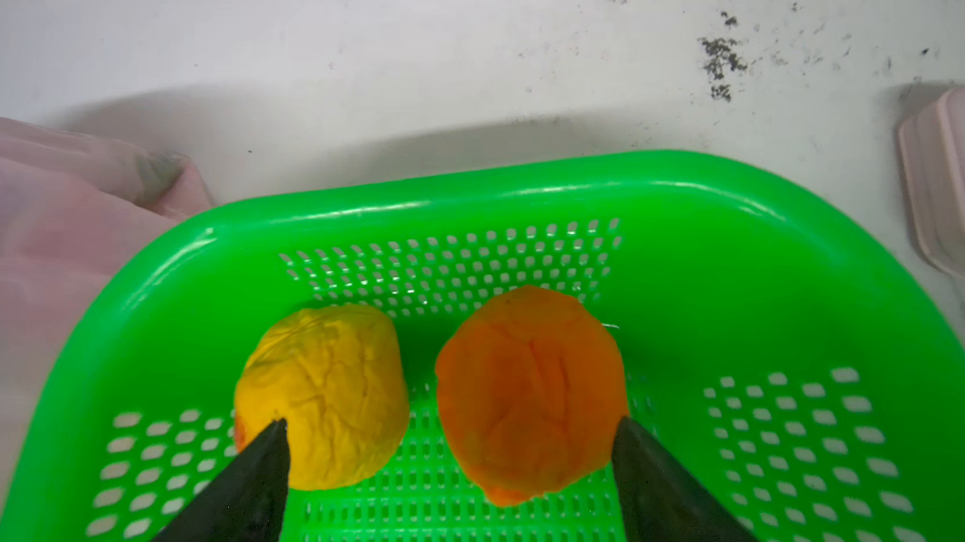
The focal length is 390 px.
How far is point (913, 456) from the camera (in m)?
0.10
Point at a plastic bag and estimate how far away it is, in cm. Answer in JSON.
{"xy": [27, 206], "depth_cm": 16.4}
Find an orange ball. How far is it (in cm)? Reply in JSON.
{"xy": [531, 384], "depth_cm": 12.4}
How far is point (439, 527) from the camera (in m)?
0.18
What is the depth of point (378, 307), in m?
0.18
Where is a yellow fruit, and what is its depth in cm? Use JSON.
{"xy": [322, 378], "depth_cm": 14.2}
